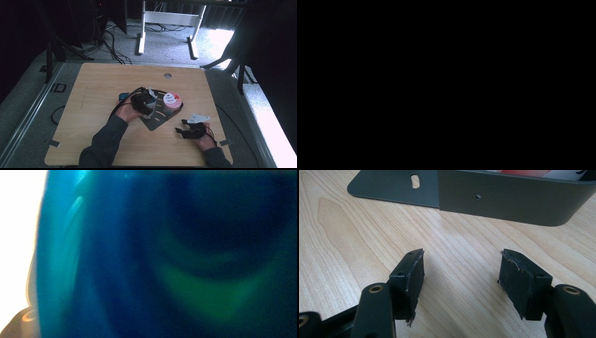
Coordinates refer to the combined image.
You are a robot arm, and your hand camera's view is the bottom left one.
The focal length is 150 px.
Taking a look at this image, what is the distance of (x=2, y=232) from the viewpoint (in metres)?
0.235

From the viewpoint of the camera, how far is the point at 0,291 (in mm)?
212
